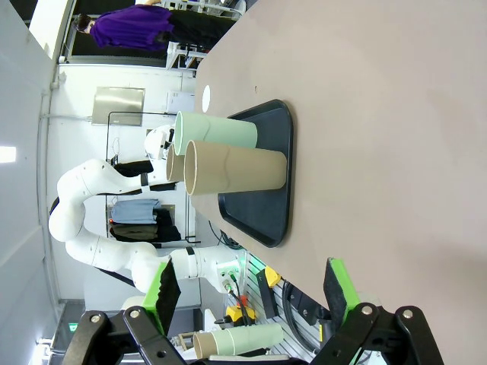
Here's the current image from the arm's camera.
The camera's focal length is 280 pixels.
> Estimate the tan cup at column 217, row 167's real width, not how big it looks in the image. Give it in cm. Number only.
6.9
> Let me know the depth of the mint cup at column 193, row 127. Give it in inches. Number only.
19.1
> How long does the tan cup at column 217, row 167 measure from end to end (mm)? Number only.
170
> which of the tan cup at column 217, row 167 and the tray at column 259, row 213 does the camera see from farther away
tray
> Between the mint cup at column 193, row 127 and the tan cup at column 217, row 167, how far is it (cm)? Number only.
13.7
